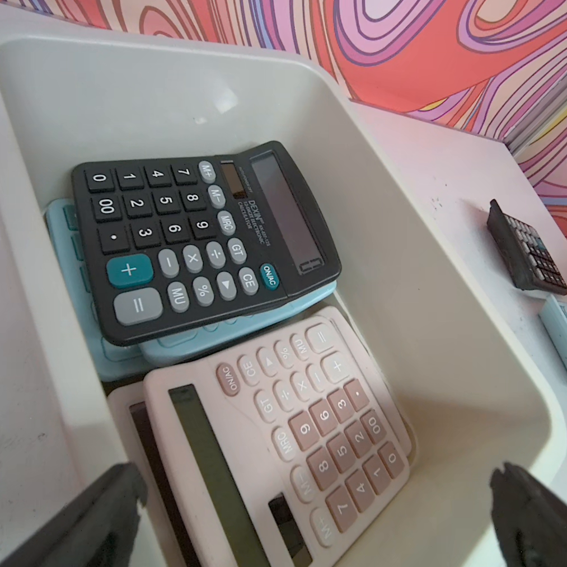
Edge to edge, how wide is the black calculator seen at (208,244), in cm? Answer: Roughly 15.1 cm.
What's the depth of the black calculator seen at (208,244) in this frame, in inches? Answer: Roughly 9.2 in.
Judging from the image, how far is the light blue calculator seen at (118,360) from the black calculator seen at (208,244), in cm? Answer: Roughly 7.9 cm.
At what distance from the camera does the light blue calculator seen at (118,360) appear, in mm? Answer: Roughly 204 mm.
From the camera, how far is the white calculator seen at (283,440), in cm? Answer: Roughly 20.7 cm.
